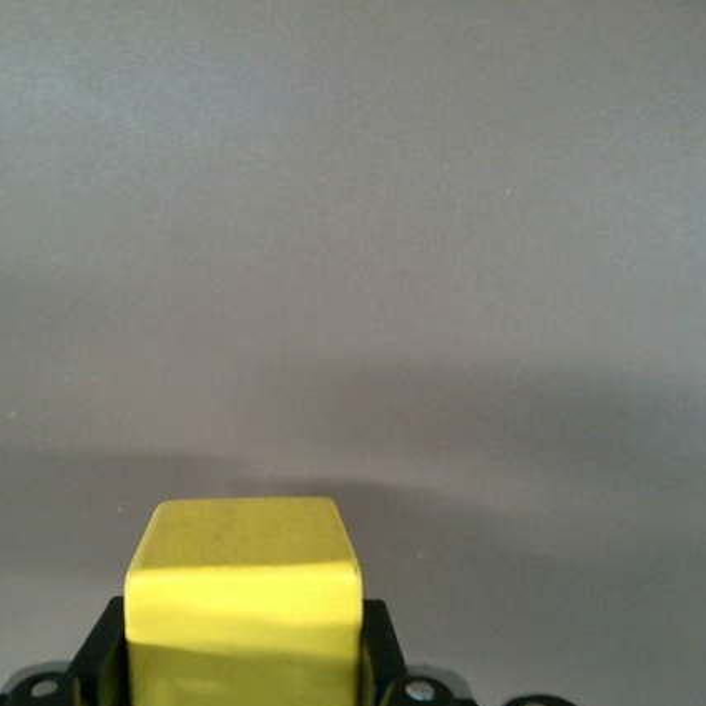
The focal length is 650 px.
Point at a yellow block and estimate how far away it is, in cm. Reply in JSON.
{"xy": [245, 597], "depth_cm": 13.2}
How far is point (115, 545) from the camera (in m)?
0.25
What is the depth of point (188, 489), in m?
0.24
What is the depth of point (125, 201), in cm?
21.6
